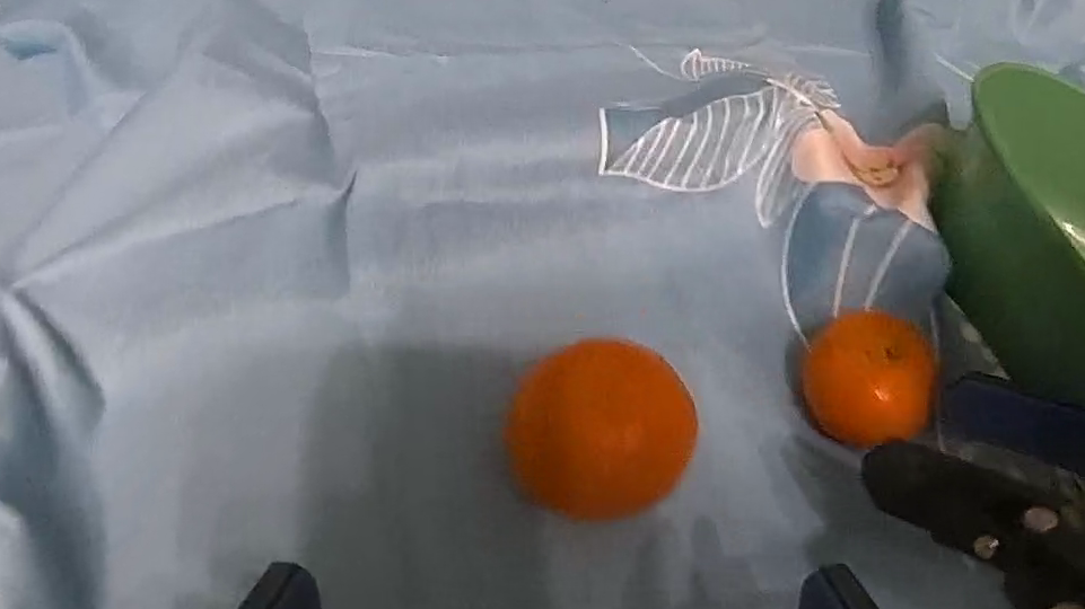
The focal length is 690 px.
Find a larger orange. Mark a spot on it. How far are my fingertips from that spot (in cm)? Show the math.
Where the fingertips would meet: pixel (567, 569), depth ≈ 13.1 cm
Larger orange: pixel (600, 432), depth ≈ 15.4 cm
Ahead = object depth - fingertip depth = 15.4 - 13.1 = 2.3 cm
Right of the fingertips ≈ 0.7 cm
Down from the fingertips ≈ -2.5 cm
Straight-line distance = √(ahead² + right² + down²) = √(2.3² + 0.7² + (-2.5)²) = 3.5 cm
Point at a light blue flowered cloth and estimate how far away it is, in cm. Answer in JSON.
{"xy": [211, 142], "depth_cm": 19.4}
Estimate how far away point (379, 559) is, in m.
0.164
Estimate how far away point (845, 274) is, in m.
0.221
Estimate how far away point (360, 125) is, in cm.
22.3
